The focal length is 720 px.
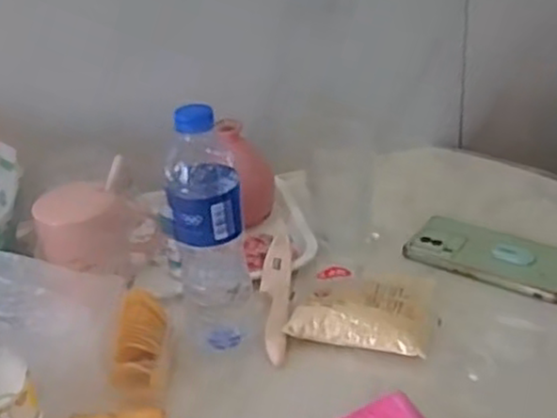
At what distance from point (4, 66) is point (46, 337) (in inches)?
14.14

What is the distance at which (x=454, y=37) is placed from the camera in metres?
0.90

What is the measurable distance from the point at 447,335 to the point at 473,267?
0.343 feet

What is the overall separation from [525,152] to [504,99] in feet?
0.29

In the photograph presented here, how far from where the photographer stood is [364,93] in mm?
889

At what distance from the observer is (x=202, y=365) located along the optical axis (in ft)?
2.05

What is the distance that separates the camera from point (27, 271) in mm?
596

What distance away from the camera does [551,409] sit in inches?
22.32

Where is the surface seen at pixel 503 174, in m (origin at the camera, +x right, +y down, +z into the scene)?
(0.263, -0.040, 0.859)

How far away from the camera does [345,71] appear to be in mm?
875

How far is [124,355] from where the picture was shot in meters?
0.60

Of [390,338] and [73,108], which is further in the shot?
[73,108]

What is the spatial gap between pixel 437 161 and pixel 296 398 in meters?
0.42

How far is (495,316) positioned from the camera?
66.5 cm

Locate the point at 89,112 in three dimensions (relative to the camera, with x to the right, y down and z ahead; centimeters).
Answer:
(-22.3, -11.4, 84.3)

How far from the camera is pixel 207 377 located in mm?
614

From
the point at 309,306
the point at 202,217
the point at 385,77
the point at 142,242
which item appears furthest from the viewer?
the point at 385,77

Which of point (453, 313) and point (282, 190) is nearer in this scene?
point (453, 313)

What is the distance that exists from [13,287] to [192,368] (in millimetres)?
165

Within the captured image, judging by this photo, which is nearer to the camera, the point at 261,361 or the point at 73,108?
the point at 261,361

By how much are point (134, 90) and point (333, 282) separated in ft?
1.14

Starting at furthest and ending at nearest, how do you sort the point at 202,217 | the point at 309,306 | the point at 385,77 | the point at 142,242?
the point at 385,77, the point at 142,242, the point at 309,306, the point at 202,217

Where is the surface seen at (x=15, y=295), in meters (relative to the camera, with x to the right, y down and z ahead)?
(-0.217, 0.071, 0.587)
